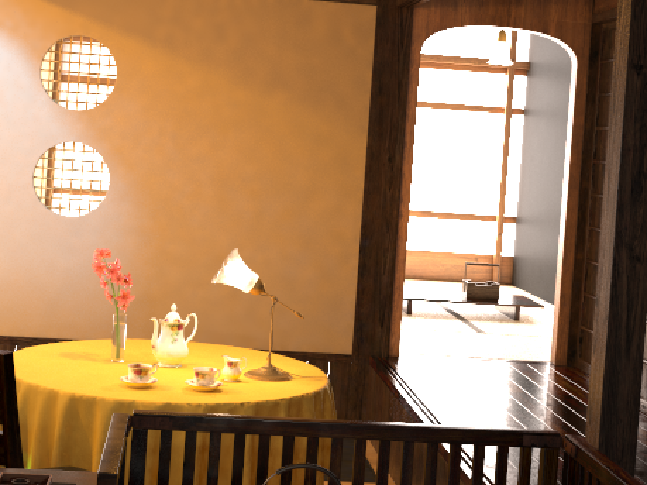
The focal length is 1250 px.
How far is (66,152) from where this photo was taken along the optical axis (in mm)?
17600

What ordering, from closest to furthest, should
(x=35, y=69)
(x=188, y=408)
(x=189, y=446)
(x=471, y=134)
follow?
1. (x=189, y=446)
2. (x=188, y=408)
3. (x=35, y=69)
4. (x=471, y=134)

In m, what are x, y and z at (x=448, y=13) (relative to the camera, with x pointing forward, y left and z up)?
(7.11, -0.72, 1.31)

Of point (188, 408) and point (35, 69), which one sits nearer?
point (188, 408)

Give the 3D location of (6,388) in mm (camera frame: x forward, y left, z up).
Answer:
(3738, 942, -431)

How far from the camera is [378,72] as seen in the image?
709cm

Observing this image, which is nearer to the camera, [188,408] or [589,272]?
[188,408]

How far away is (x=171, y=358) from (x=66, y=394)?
0.65 meters

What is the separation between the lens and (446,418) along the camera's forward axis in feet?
18.8

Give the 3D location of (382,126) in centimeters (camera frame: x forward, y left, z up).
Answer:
(712, -34, 67)

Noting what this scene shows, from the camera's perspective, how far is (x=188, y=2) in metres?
6.94

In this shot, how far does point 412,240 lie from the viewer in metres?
15.7

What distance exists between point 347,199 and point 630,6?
3964mm

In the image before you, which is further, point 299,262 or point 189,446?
point 299,262

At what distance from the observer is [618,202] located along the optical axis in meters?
3.29

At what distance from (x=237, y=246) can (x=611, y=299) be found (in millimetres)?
3986

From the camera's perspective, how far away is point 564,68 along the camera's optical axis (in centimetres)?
1035

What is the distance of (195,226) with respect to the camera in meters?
7.06

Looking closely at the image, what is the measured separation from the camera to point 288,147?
7078 millimetres

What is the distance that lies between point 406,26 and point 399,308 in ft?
5.31

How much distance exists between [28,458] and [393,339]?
3032 millimetres

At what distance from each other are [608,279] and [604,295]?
0.05 m

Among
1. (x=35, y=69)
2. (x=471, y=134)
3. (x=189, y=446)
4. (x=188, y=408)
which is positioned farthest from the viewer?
(x=471, y=134)
